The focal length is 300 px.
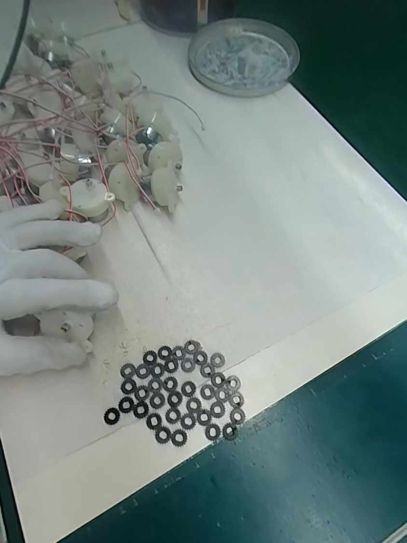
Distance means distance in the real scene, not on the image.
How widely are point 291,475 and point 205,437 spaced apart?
0.197 feet

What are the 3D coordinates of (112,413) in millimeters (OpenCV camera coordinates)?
(-62, 96, 203)

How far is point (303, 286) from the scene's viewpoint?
0.250 metres

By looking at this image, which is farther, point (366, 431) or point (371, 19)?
point (371, 19)

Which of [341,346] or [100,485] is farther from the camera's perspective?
[341,346]

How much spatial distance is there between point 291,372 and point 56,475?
170mm

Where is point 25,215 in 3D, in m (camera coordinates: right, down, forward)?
(-0.127, -0.040, 0.213)

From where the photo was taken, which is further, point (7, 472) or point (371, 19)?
point (371, 19)

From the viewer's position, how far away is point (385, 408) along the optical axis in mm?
211

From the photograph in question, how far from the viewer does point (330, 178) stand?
0.965 feet

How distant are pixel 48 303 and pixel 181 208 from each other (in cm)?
13.9

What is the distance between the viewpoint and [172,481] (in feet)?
0.624

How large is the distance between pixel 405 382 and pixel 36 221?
29.0 cm

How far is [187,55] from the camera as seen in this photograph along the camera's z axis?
0.366 m

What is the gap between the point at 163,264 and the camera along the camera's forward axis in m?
0.253

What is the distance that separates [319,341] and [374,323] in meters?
0.048

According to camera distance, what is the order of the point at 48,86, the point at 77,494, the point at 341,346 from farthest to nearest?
the point at 48,86 > the point at 341,346 > the point at 77,494

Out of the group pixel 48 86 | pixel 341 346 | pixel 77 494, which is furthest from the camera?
pixel 48 86

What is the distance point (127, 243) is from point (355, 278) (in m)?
0.195

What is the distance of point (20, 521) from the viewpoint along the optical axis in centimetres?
18.0

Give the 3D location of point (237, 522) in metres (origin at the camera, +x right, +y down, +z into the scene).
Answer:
(0.021, 0.154, 0.183)

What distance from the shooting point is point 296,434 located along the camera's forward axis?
0.203 metres

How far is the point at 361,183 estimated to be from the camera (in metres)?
0.293
